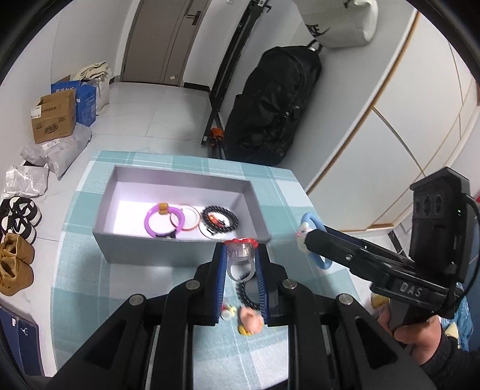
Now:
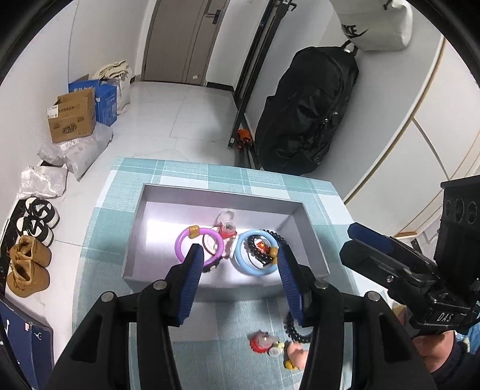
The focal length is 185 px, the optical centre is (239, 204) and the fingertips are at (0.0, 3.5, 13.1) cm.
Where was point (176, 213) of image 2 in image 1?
[143, 192]
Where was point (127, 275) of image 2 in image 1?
[96, 230]
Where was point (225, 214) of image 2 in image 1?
[185, 193]
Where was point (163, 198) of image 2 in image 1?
[131, 178]
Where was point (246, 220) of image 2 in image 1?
[203, 198]
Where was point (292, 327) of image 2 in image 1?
[243, 293]
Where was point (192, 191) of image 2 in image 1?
[155, 172]
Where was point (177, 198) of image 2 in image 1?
[143, 178]
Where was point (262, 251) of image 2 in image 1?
[213, 222]
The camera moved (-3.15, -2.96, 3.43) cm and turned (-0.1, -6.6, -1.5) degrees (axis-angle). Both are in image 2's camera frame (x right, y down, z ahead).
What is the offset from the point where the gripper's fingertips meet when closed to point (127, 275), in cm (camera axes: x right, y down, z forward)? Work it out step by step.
Match in image 1: (96, 230)
Lens distortion: too large to triangulate
Estimated depth ≈ 11.1 cm
Right of the camera ≈ -8.3 cm
Down from the camera ≈ 5.2 cm
Offset = (right, down, depth) - fingertips = (-8.3, 5.2, 11.1) - (0.0, 3.5, 13.1) = (-8.3, 1.7, -2.0) cm
Between the fingers? no
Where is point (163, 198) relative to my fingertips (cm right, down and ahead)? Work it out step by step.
Match in image 1: (131, 178)
Lens distortion: too large to triangulate
Estimated depth ≈ 18.1 cm
Right of the camera ≈ -7.9 cm
Down from the camera ≈ -0.6 cm
Offset = (right, down, depth) - fingertips = (-7.9, -0.6, 18.1) - (0.0, 3.5, 13.1) = (-7.9, -4.1, 5.0) cm
Between the fingers? no
